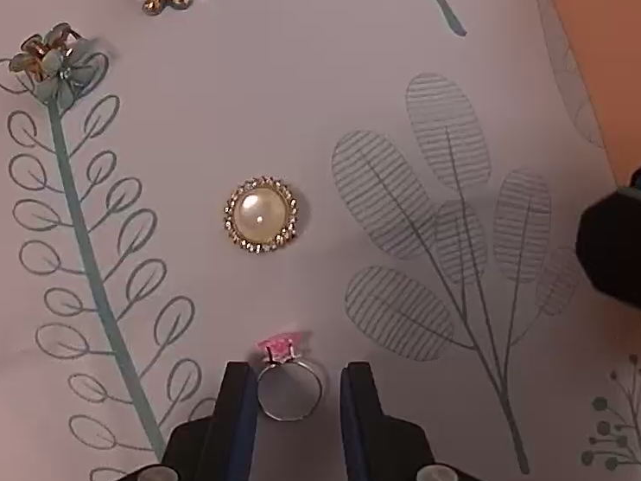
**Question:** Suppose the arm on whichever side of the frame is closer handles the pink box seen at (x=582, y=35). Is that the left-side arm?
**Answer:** No

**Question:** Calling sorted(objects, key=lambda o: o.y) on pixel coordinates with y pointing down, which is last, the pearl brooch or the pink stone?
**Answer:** The pink stone

